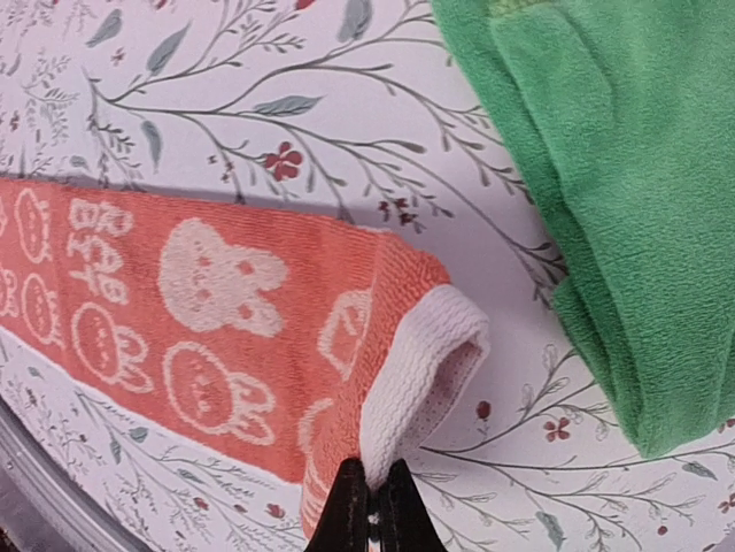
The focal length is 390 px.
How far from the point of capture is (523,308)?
13.3cm

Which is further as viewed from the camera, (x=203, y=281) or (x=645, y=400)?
(x=203, y=281)

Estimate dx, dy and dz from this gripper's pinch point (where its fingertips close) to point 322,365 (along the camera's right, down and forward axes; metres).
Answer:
(-0.020, -0.017, 0.057)

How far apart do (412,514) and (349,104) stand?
13.0 centimetres

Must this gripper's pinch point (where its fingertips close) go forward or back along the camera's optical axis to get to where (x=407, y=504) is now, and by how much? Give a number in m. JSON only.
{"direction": "back", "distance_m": 0.023}

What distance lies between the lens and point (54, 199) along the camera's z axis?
0.173 meters

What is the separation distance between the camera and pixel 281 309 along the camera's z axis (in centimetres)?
15.1

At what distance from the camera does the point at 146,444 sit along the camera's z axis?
20.1 centimetres

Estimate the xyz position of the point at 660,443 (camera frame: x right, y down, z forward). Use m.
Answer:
(0.093, 0.054, 0.093)

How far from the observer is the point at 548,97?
0.341ft

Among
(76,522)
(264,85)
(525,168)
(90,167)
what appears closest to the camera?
(525,168)

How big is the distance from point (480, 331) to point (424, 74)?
94 millimetres

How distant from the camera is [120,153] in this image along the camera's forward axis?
166 mm

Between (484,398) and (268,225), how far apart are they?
0.350ft

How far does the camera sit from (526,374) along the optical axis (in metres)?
0.137

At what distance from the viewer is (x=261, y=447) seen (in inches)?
6.60

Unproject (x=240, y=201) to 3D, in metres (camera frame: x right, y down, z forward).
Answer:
(-0.053, -0.029, 0.153)

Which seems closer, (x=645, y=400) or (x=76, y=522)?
(x=645, y=400)

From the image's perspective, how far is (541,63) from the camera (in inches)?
3.92

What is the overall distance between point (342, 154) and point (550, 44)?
8.2cm

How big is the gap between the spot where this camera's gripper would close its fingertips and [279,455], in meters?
0.090

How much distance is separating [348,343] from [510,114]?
98 mm

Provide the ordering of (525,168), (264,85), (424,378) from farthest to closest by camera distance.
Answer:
(264,85) > (525,168) > (424,378)

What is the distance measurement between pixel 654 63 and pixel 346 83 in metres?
0.108

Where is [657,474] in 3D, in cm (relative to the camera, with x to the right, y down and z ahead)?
(13.1, 9.1, 12.9)

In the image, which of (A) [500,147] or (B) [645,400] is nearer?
(B) [645,400]

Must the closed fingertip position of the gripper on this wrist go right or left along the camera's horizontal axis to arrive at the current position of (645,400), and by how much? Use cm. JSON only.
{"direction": "right", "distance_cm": 7.8}
